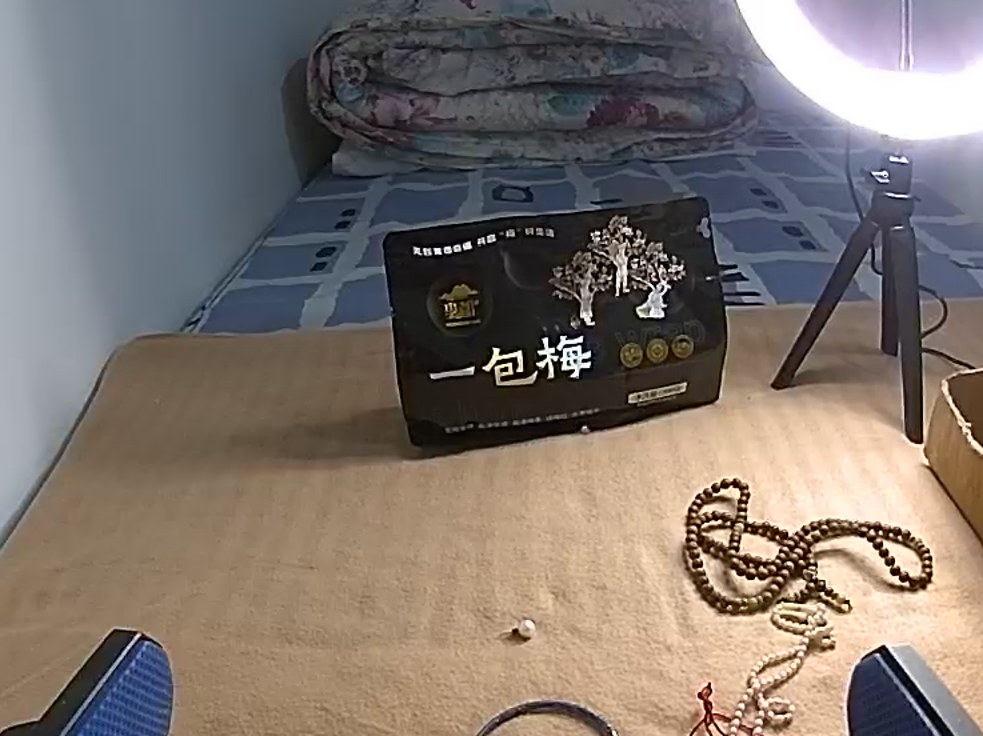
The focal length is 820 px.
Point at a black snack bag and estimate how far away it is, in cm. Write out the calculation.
Pixel: (532, 324)
Endpoints: (394, 341), (721, 302)
Span in pixels = √((721 - 394)² + (341 - 302)²) = 329 px
True span ≈ 23.5 cm
Distance = focal length × true span / span in pixels = 820 × 23.5 / 329 = 58.6 cm
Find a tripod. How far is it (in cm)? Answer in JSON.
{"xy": [887, 222], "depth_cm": 53.8}
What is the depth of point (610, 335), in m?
0.57
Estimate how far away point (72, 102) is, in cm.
61.0
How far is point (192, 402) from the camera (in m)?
0.65
